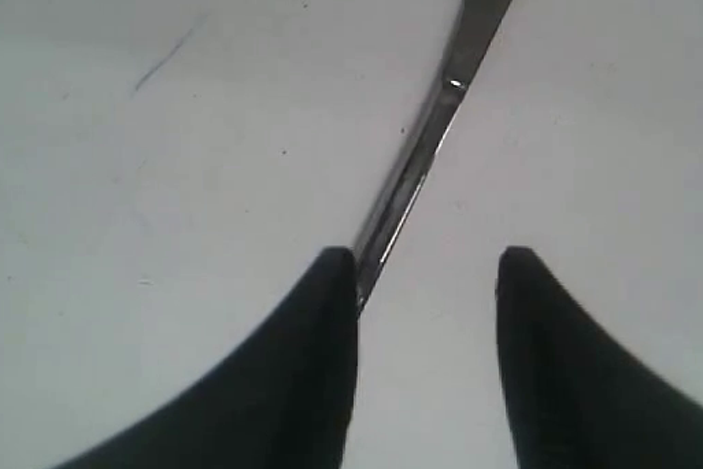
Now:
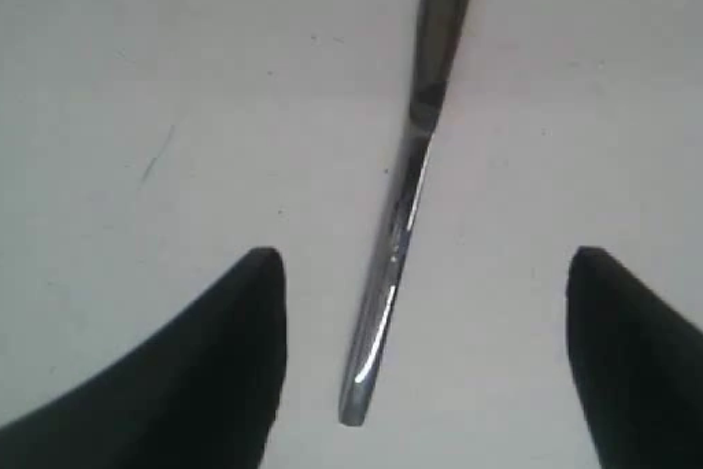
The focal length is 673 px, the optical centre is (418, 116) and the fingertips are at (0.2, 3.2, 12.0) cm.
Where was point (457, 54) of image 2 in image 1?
[496, 33]
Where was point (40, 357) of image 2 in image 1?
out of view
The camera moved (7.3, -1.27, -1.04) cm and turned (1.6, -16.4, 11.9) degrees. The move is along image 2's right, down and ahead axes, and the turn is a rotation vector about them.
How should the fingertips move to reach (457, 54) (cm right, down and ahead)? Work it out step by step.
Same point in image 1: (496, 33)
Lens distortion: small
Corrected for the turn = (496, 33) rotated by (-1.6, 16.4, -11.9) degrees = (683, 10)
Parallax in x = 683 − 457 = 226 px
Pixels from centre = 683 − 418 = 265 px
Depth = (focal length × move right − pixels from centre × move ahead) / parallax = (673 × 7.3 − 265 × (-1.04)) / 226 = (4912.9 − (-275.6)) / 226 = 5188.5 / 226 = 23.0 cm
Right of the camera = (x − centre x) × depth / focal length = (457 − 418) × 23.0 / 673 = 1.3 cm
Down from the camera = (y − centre y) × depth / focal length = (54 − 116) × 23.0 / 673 = -2.1 cm
From the fingertips = (right, down, depth) − fingertips = (1.3, -2.1, 23.0) − (0.2, 3.2, 12.0) = (1.1, -5.3, 11.0) cm
Would the fingertips close on that exact spot? no
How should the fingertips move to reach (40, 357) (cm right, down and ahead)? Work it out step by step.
Same point in image 1: out of view, so can't triangulate
Estimated depth ≈ 24.4 cm
Right of the camera ≈ -13.5 cm
Down from the camera ≈ 8.6 cm
From the fingertips = (right, down, depth) − fingertips = (-13.5, 8.6, 24.4) − (0.2, 3.2, 12.0) = (-13.7, 5.4, 12.4) cm
Would the fingertips close on that exact spot? no
